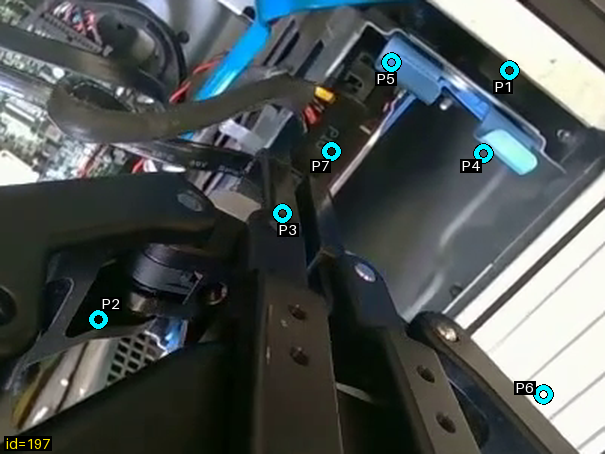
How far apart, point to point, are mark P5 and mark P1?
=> Approx. 2.8 cm.
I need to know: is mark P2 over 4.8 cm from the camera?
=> Yes.
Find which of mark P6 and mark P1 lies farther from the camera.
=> Mark P6.
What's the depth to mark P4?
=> Approx. 20.7 cm.
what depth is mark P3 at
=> Approx. 13.4 cm.
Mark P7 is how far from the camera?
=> Approx. 15.8 cm.
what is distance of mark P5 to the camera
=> Approx. 14.2 cm.
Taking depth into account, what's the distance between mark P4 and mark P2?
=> Approx. 14.6 cm.
